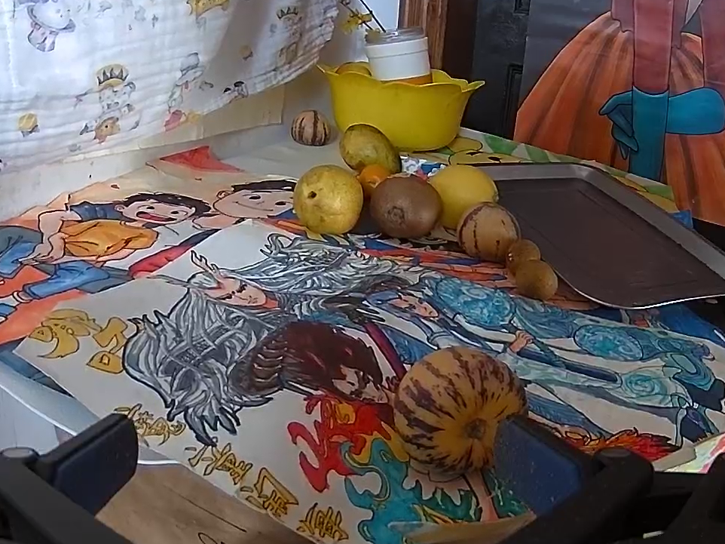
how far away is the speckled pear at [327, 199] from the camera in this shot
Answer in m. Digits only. 0.404
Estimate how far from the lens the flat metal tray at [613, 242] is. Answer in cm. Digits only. 45.7
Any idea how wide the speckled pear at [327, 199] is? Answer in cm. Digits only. 5.3
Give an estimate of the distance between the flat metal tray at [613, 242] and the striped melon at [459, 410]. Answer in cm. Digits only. 34.9
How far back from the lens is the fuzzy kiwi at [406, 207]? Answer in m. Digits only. 0.416
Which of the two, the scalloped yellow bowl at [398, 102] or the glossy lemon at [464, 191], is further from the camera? scalloped yellow bowl
